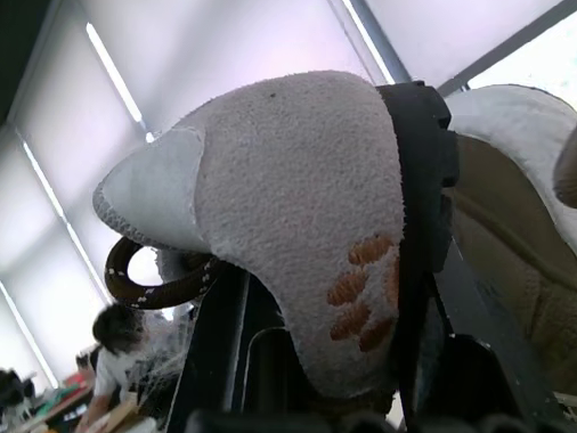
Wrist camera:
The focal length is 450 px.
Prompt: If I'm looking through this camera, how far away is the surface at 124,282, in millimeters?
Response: 81

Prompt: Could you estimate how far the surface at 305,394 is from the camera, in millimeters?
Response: 63

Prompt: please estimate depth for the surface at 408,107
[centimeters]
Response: 6.7

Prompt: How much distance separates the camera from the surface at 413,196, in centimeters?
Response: 6.3

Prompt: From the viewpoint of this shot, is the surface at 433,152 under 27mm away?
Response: no

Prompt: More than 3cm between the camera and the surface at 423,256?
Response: yes

